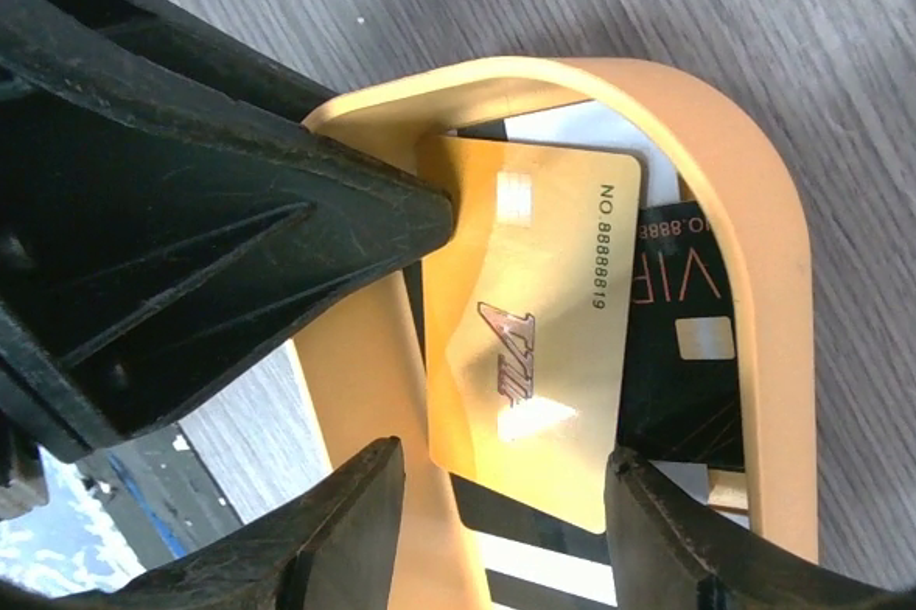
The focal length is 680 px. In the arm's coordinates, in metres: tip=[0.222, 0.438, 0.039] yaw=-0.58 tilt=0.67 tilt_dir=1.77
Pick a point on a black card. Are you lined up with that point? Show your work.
Black card: pixel (680, 405)
Spot straight below the gripper: (526, 434)
Offset right in the image: about 0.036 m
Offset up in the image: about 0.016 m
Image right, in the arm's axes = (cos(yaw), sin(yaw)) = (cos(-0.58), sin(-0.58)) = (0.836, -0.548)
Image up, in the arm's axes = (-sin(yaw), cos(yaw)) = (0.548, 0.836)
Move = offset right * image right + offset up * image up = 0.036 * (0.836, -0.548) + 0.016 * (0.548, 0.836) = (0.039, -0.006) m
Goal = tip + move = (0.222, 0.438) + (0.039, -0.006) = (0.261, 0.432) m
Distance to move = sqrt(0.039^2 + (-0.006)^2) = 0.039 m
Lined up (within 0.02 m)? 0.039 >= 0.02, so no
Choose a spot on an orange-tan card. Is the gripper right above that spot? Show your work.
Orange-tan card: pixel (529, 273)
Spot straight below the gripper: (526, 434)
Offset right in the image: about 0.001 m
Offset up in the image: about 0.039 m
Image right, in the arm's axes = (cos(yaw), sin(yaw)) = (cos(-0.58), sin(-0.58)) = (0.836, -0.548)
Image up, in the arm's axes = (-sin(yaw), cos(yaw)) = (0.548, 0.836)
Move = offset right * image right + offset up * image up = 0.001 * (0.836, -0.548) + 0.039 * (0.548, 0.836) = (0.022, 0.032) m
Goal = tip + move = (0.222, 0.438) + (0.022, 0.032) = (0.244, 0.470) m
Distance to move = sqrt(0.022^2 + 0.032^2) = 0.039 m
Lined up (within 0.02 m)? 0.039 >= 0.02, so no
